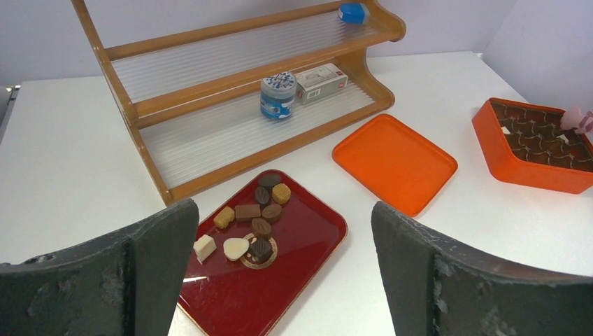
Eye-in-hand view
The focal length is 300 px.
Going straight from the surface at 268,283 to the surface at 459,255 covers 0.36m.
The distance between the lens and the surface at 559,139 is 0.60m.
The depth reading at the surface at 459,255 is 0.08m.
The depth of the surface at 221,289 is 0.39m.
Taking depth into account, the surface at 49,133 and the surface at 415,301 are 0.63m apart.
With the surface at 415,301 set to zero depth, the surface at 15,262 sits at 0.29m.
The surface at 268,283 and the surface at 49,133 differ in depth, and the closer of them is the surface at 268,283.
